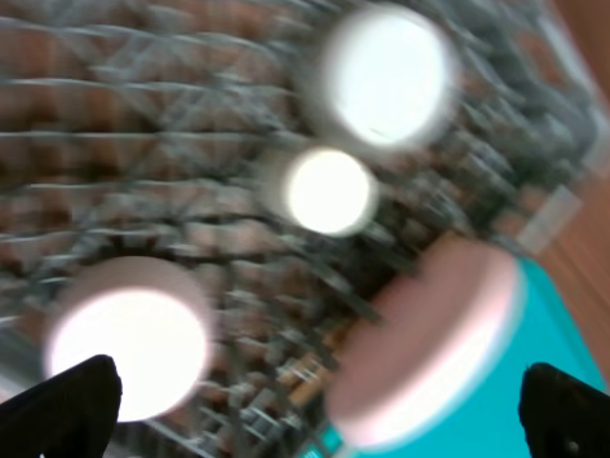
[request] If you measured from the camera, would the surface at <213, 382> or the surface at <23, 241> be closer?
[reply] The surface at <23, 241>.
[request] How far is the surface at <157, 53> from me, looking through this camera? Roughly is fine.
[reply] 331 mm.
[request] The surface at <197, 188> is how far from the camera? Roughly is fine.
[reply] 361 mm.
